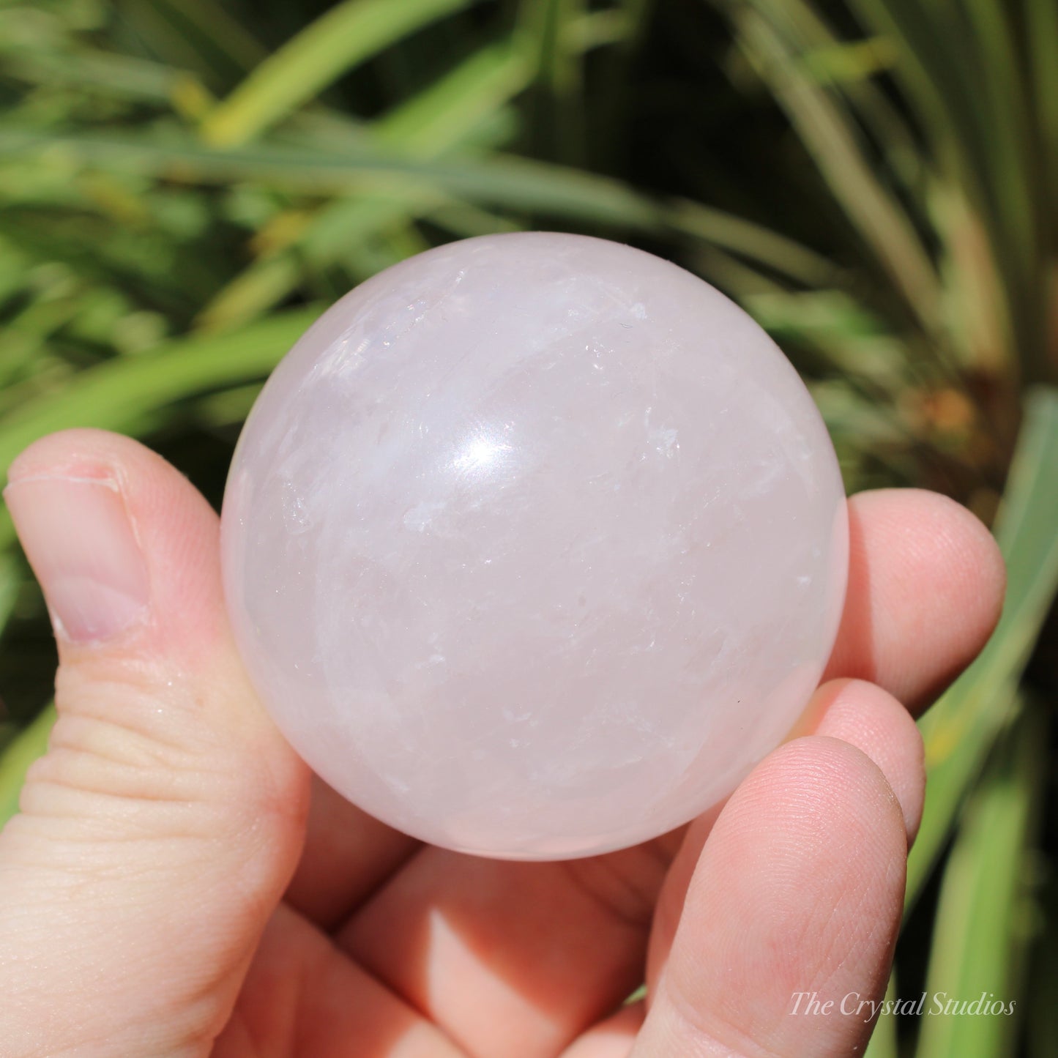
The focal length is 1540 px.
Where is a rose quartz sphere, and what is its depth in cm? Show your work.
Location: (537, 547)
Edges: (490, 851), (579, 238)
Size in pixels = √((579 − 490)² + (851 − 238)²) = 619 px
True size ≈ 5.5 cm
Depth = focal length × true size ÷ size in pixels = 1540 × 5.5 ÷ 619 = 13.7 cm
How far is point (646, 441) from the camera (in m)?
0.135
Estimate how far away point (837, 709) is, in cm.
15.4
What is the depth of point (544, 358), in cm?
13.6
